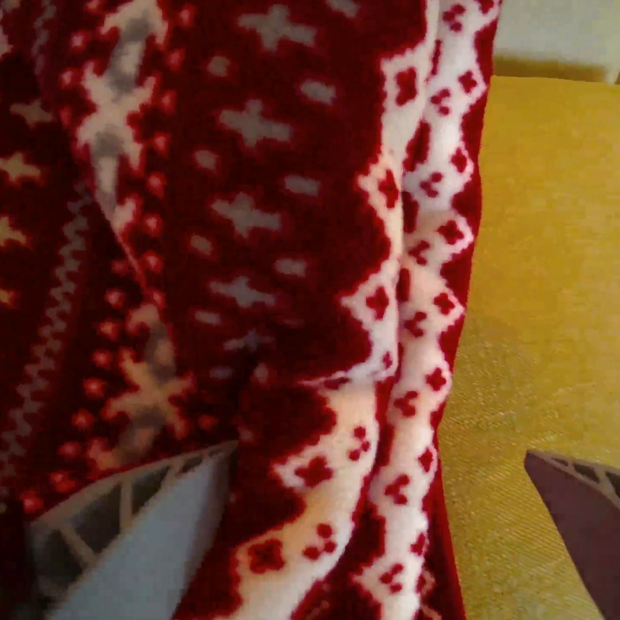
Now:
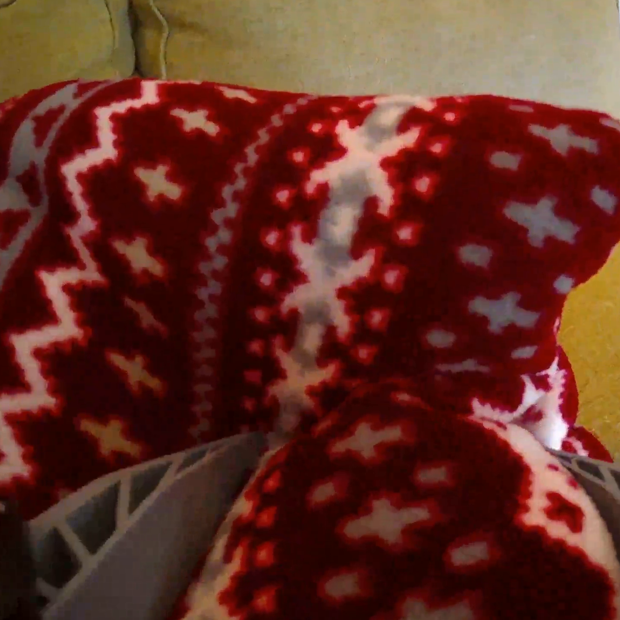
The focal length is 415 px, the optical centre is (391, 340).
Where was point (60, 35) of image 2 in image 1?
out of view
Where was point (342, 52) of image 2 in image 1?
out of view
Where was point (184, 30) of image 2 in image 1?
out of view
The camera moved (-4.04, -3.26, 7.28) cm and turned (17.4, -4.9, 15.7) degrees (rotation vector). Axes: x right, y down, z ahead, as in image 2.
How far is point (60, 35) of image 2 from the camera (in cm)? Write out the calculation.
Same point in image 1: out of view, so can't triangulate
Depth ≈ 26.5 cm
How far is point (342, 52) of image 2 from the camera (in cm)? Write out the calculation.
Same point in image 1: out of view, so can't triangulate
Depth ≈ 35.9 cm
